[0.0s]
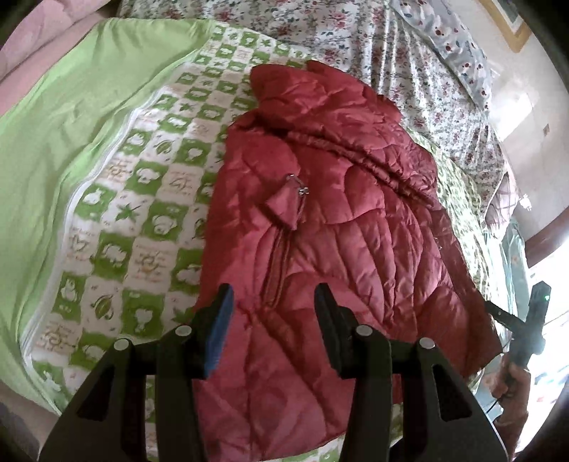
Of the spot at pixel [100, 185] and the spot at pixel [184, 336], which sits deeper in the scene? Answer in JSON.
{"result": "spot at pixel [100, 185]"}
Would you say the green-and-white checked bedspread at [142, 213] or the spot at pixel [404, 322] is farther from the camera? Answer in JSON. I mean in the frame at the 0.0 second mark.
{"result": "spot at pixel [404, 322]"}
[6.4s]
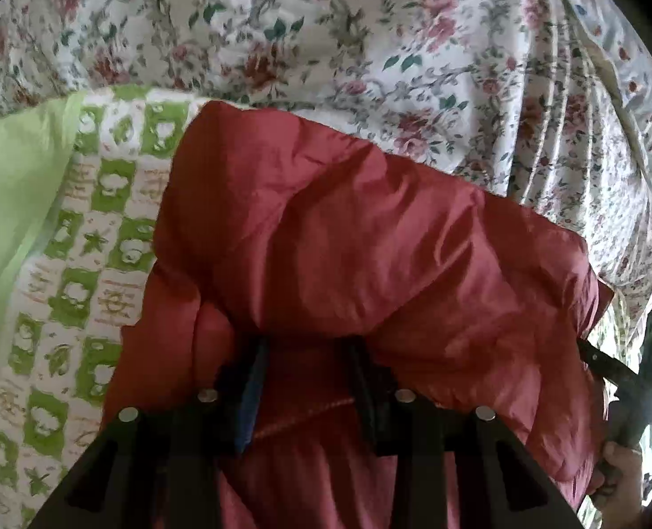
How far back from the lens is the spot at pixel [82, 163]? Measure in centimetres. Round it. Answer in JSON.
{"result_cm": 15}
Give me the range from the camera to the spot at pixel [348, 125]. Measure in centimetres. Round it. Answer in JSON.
{"result_cm": 20}
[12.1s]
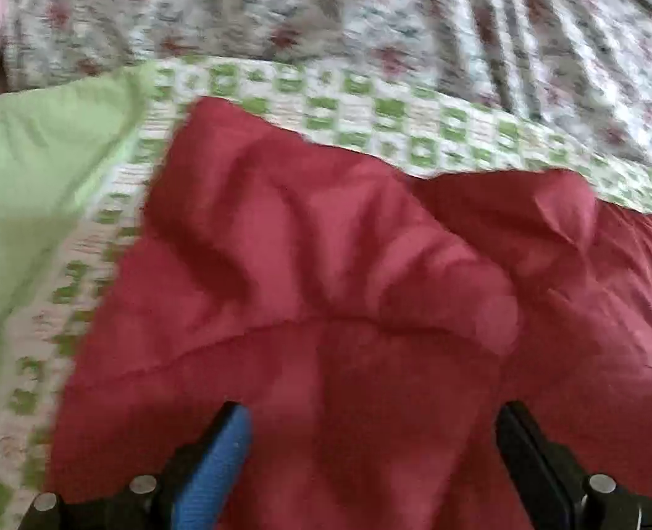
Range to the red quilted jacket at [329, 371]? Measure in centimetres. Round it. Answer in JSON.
{"result_cm": 14}
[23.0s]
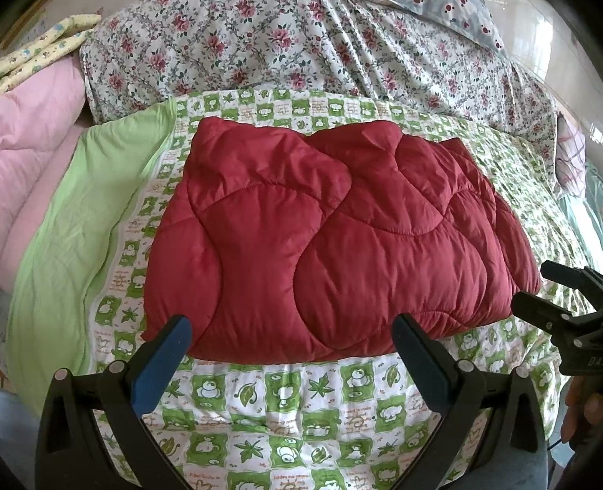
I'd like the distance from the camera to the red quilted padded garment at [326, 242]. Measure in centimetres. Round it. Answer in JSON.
{"result_cm": 20}
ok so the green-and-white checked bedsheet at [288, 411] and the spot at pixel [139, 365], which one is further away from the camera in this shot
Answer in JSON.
{"result": "green-and-white checked bedsheet at [288, 411]"}
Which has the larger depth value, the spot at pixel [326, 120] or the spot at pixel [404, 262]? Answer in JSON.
{"result": "spot at pixel [326, 120]"}
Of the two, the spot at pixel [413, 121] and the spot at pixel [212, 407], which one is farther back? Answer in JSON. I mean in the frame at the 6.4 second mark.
{"result": "spot at pixel [413, 121]"}
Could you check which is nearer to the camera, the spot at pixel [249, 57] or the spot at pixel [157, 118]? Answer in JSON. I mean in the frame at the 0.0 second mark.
{"result": "spot at pixel [157, 118]"}
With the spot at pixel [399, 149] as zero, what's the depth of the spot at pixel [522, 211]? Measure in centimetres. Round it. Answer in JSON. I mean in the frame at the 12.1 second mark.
{"result_cm": -21}
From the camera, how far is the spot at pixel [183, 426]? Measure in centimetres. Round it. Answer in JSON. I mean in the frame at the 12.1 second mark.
{"result_cm": 13}
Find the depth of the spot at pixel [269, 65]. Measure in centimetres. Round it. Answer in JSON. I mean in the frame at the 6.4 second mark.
{"result_cm": 16}
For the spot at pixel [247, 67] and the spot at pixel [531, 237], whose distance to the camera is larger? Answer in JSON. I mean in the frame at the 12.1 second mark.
{"result": "spot at pixel [247, 67]"}
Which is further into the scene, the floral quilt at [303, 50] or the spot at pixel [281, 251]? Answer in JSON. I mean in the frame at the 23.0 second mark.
{"result": "floral quilt at [303, 50]"}
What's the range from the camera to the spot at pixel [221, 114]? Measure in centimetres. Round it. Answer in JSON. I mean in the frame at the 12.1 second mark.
{"result_cm": 22}
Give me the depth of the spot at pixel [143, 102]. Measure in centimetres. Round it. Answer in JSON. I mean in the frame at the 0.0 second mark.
{"result_cm": 23}
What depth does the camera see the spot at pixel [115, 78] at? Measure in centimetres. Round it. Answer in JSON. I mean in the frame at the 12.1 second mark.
{"result_cm": 40}
